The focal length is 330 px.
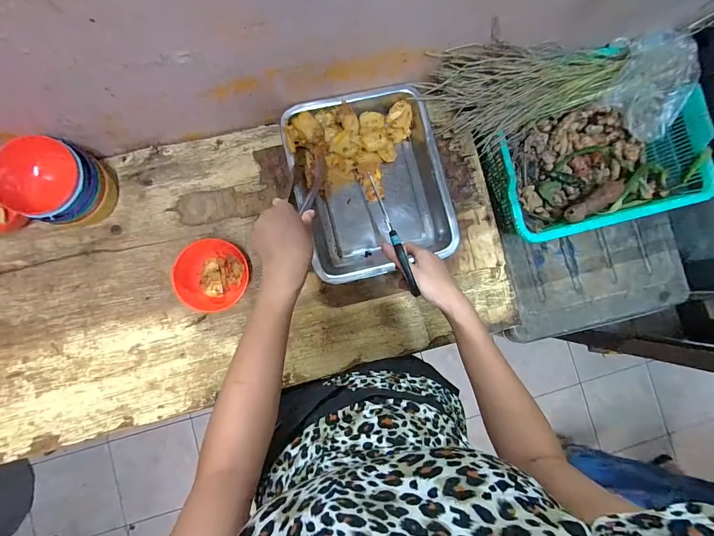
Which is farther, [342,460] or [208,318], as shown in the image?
[208,318]

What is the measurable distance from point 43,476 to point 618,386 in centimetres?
208.5

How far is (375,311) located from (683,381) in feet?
5.704

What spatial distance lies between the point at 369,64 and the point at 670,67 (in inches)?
20.25

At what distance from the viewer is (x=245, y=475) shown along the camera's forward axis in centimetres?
30.4

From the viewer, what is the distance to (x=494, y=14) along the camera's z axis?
446 mm

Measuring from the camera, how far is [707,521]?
0.193m

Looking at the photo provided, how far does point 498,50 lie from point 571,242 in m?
0.393

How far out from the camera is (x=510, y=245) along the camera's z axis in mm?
664

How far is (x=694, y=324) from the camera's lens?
1.411 m

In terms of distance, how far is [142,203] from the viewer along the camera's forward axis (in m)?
0.561

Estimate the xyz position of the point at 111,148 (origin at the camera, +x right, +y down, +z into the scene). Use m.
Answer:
(-0.396, -0.194, 0.541)

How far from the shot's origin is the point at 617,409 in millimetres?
1288

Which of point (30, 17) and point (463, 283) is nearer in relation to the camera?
point (30, 17)

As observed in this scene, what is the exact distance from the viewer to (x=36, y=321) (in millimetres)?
534

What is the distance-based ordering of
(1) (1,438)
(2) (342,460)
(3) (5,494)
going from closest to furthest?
(2) (342,460)
(1) (1,438)
(3) (5,494)

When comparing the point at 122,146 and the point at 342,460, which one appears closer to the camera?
the point at 342,460

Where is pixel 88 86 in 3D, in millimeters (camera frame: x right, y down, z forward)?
(-330, -223, 411)

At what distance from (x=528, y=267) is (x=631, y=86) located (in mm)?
357

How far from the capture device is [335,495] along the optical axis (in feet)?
0.709

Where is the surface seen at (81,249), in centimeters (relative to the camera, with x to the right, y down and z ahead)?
(-45.1, -3.1, 54.9)

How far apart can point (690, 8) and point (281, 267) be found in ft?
2.524

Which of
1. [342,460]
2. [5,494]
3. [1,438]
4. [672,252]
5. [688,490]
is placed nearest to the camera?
[342,460]
